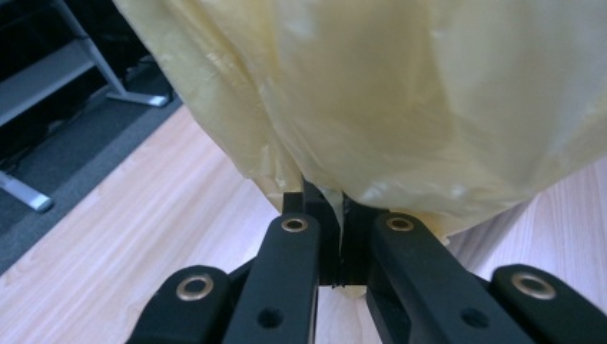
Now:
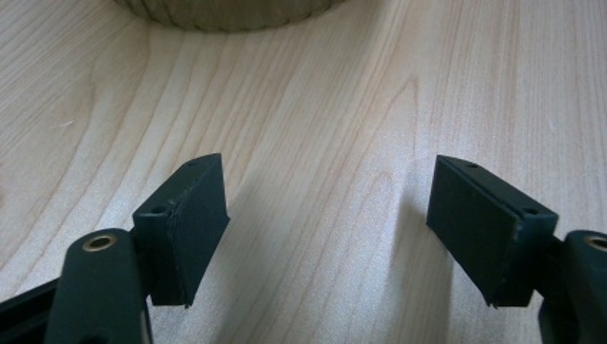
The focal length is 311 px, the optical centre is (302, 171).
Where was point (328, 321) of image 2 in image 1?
out of view
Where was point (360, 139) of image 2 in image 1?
out of view
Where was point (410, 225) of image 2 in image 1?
out of view
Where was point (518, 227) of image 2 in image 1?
on the gripper
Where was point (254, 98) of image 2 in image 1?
out of view
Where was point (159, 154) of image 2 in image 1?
out of view
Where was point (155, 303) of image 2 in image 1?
on the gripper
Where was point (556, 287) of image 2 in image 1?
on the gripper
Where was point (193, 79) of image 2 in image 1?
out of view
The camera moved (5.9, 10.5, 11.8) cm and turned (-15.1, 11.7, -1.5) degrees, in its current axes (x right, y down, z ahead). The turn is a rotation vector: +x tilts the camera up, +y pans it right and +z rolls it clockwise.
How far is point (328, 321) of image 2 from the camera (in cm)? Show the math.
Same point in image 1: out of view, so can't triangulate
Depth by eye ~ 9.0 cm
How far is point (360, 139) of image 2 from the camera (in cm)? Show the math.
Same point in image 1: out of view, so can't triangulate
Depth by eye ~ 11.9 cm
